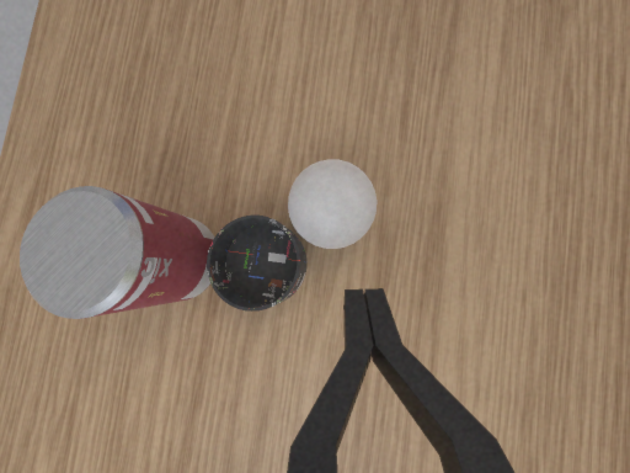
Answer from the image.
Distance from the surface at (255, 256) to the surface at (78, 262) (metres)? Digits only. 0.122
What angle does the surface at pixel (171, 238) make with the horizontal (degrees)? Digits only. 90
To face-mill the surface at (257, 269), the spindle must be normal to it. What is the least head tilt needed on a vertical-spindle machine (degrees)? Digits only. 0
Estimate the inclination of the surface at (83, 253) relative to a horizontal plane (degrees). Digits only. 0
